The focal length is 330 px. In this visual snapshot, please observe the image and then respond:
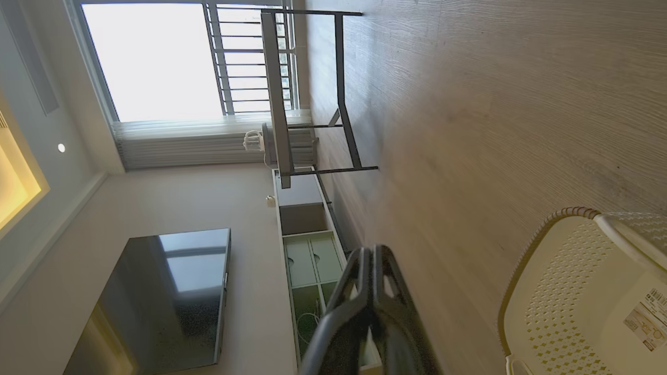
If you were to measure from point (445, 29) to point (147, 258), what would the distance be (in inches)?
93.48

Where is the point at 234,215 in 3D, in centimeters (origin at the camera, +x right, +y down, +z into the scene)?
(-88.0, 25.2, 306.1)

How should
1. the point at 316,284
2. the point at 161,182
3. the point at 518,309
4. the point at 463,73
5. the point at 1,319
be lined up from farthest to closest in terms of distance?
the point at 161,182 > the point at 1,319 > the point at 316,284 > the point at 463,73 > the point at 518,309

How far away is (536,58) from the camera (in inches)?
22.95

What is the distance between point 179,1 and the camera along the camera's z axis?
136.06 inches

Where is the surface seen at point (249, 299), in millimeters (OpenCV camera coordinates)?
(-548, 736, 2216)

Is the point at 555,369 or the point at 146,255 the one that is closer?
the point at 555,369

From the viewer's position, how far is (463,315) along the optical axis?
92.2 cm

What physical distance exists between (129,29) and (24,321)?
9.093 feet

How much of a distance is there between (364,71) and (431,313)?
122.1 centimetres

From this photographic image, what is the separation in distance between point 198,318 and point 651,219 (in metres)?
2.09

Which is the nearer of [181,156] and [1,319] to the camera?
[1,319]

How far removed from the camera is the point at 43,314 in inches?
84.06

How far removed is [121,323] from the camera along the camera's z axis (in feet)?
6.29

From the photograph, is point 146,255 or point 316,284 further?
point 146,255

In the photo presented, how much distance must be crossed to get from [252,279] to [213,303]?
37.5cm

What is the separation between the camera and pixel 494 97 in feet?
2.35

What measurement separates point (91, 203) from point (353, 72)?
2.81 m

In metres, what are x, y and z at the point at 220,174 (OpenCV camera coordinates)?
(-1.205, -0.135, 3.728)

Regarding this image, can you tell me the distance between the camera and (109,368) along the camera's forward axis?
1.69 meters

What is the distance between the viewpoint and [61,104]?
3.34 metres

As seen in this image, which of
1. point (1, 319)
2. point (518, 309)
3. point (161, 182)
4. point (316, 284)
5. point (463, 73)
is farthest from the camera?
point (161, 182)

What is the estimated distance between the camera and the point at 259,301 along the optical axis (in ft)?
7.23
